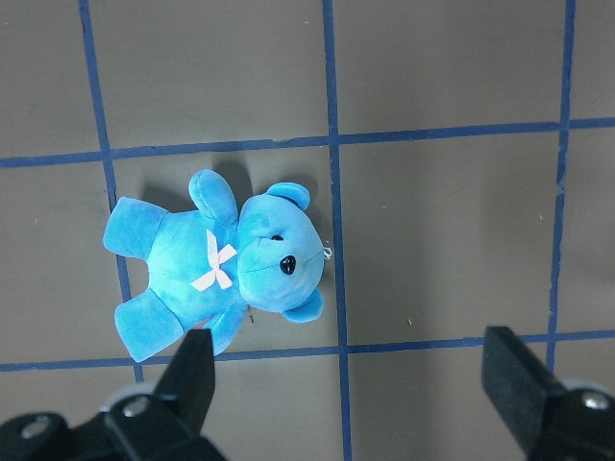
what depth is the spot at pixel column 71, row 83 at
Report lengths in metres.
I'd say 0.456 m.
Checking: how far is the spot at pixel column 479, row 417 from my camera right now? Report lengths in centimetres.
Close to 50.7 cm.
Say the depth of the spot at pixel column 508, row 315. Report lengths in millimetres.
That's 491 mm.
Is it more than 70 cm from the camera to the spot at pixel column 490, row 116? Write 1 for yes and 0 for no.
0
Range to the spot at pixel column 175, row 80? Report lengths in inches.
I'd estimate 17.9 in.
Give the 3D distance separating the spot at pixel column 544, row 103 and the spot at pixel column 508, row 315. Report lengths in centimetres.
The distance is about 23.0 cm.
